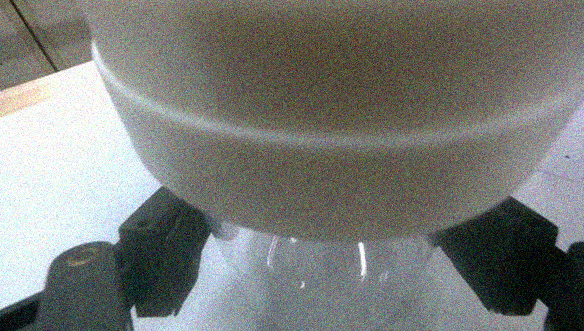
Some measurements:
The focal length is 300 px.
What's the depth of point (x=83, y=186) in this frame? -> Somewhere near 166 millimeters.
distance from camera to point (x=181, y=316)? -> 117 millimeters or so.
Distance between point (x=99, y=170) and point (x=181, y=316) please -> Straight line: 107 millimeters.
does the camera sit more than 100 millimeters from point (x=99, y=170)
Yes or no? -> yes
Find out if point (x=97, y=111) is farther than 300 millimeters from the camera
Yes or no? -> no
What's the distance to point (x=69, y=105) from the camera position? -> That's 223 millimeters.
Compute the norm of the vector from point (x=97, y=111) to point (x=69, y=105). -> About 25 millimeters.
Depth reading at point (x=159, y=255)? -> Somewhere near 65 millimeters.
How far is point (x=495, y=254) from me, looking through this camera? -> Approximately 70 millimeters.
